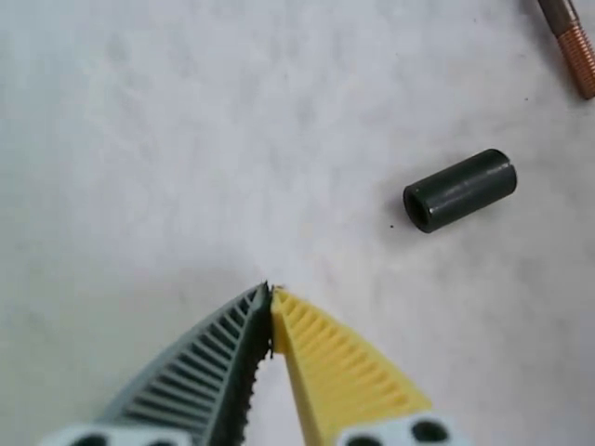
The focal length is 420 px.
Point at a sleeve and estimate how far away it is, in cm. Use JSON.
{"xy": [461, 191], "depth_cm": 14.5}
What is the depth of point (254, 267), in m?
0.149
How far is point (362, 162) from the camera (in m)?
0.158
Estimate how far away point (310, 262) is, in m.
0.150
